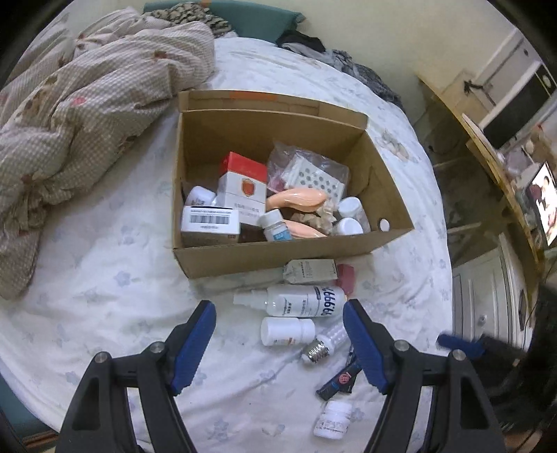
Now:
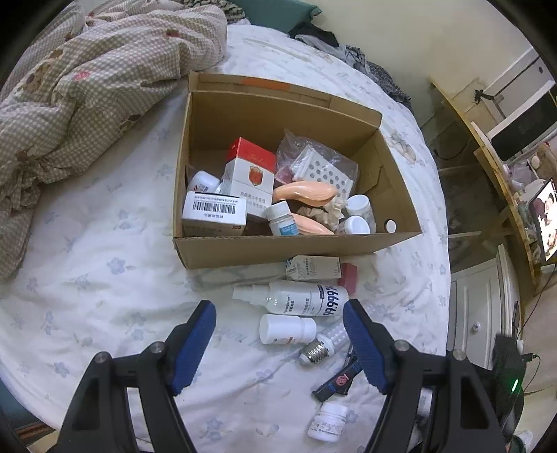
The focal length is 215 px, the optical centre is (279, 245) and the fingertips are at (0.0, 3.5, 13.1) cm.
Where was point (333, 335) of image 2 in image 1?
[333, 335]
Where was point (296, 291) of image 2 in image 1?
[293, 294]
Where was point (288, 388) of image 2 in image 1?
[292, 388]
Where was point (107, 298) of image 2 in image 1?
[114, 309]
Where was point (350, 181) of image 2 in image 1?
[341, 184]
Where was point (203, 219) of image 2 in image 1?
[200, 231]
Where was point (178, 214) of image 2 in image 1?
[177, 227]
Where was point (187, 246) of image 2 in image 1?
[186, 256]
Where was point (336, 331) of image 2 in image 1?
[335, 331]
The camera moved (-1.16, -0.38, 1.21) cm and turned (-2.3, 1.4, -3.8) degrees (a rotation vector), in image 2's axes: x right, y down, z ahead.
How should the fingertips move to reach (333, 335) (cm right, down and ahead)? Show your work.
Match in image 1: (333, 335)
Lens distortion: too large to triangulate
Estimated depth ≈ 22.4 cm
Right of the camera ≈ 6.1 cm
Down from the camera ≈ 10.2 cm
From the fingertips = (right, down, depth) - fingertips = (6.1, 10.2, 22.4) - (0.0, 3.5, 13.1) = (6.1, 6.7, 9.3) cm
If I closed now, would that point be between the fingertips? no
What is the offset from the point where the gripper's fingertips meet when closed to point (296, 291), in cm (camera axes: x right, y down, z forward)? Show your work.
Match in image 1: (293, 294)
Lens distortion: small
With the camera's turn undone = (293, 294) rotated by (2.3, -1.4, 3.8) degrees = (285, 286)
Shift in x = 285 - 296 = -11 px
Pixels from centre = 285 - 279 = 6 px
Depth = (focal length × move right - pixels from centre × move ahead) / shift = (215 × (-1.16) - 6 × 1.21) / (-11) = (-249.4 - 7.26) / (-11) = -256.66 / (-11) = 23.3 cm
Right of the camera = (x - centre x) × depth / focal length = (296 - 279) × 23.3 / 215 = 1.8 cm
Down from the camera = (y - centre y) × depth / focal length = (291 - 245) × 23.3 / 215 = 5.0 cm
From the fingertips = (right, down, depth) - fingertips = (1.8, 5.0, 23.3) - (0.0, 3.5, 13.1) = (1.8, 1.5, 10.2) cm
If I closed now, would that point be between the fingertips? no
